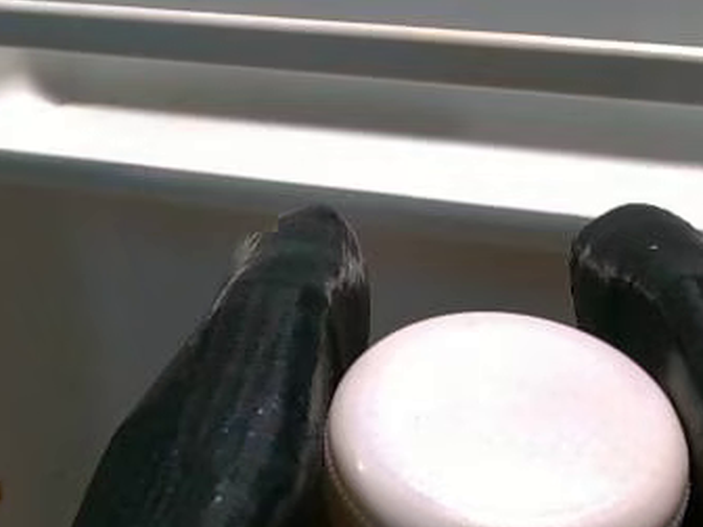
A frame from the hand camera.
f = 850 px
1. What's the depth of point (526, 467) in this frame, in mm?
63mm from the camera.
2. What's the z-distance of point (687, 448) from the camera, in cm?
It's about 6.6cm away.
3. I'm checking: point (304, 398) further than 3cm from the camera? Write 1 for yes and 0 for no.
1
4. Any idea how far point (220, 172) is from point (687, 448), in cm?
That's roughly 19.8cm.
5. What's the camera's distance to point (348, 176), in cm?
Estimated at 23.6cm.
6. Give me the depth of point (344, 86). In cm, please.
I'd say 23.8cm.
